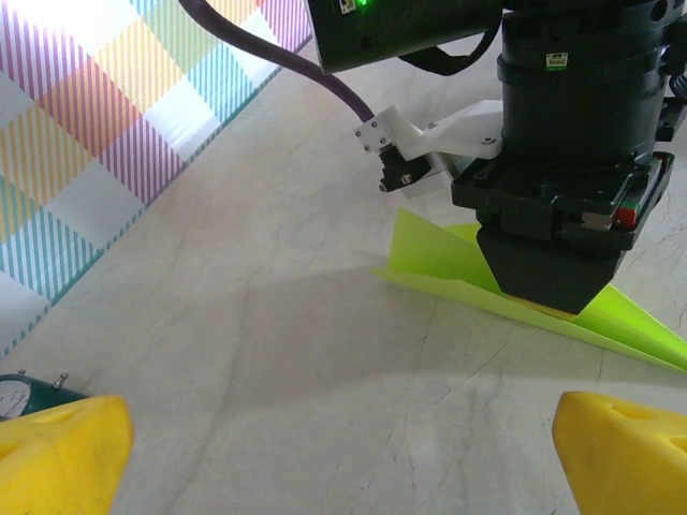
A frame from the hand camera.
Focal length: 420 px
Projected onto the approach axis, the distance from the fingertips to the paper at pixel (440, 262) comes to 19.7 centimeters.
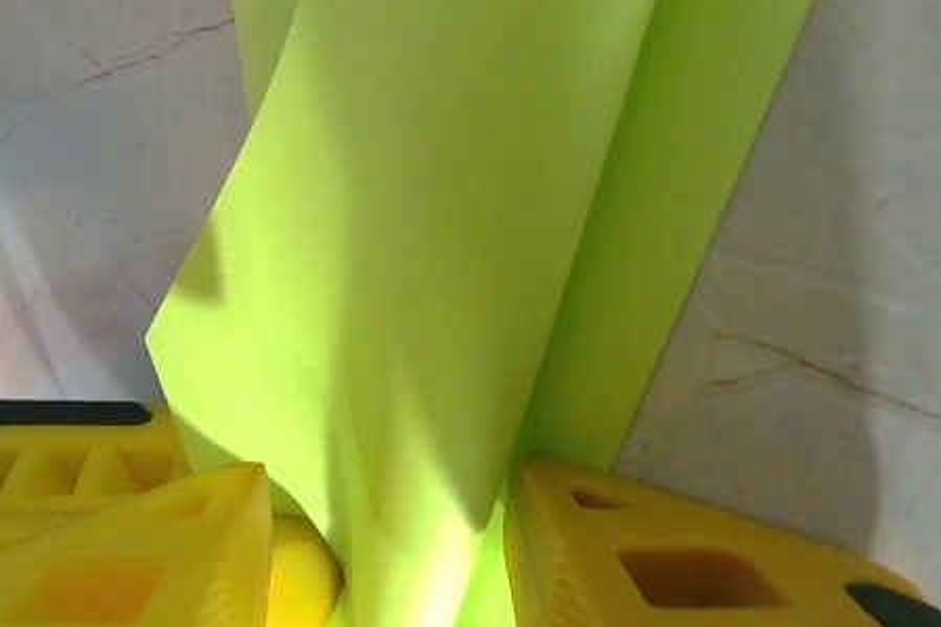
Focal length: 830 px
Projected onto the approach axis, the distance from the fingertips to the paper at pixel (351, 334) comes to 0.8 centimeters.
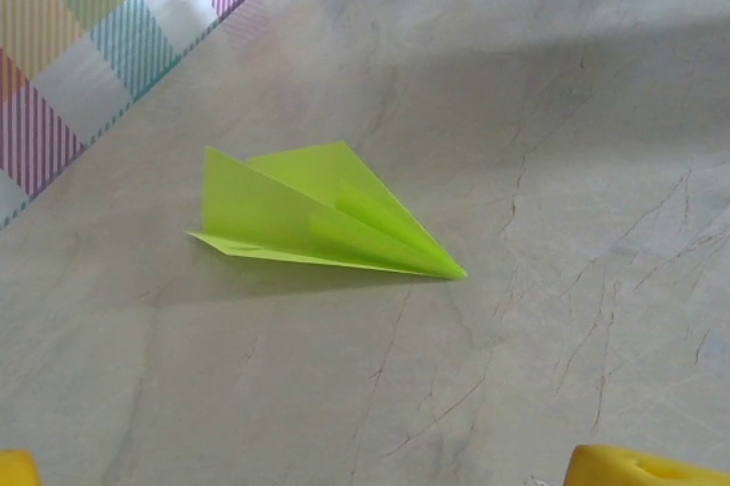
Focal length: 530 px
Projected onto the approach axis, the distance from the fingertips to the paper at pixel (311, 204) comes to 23.9 centimeters.
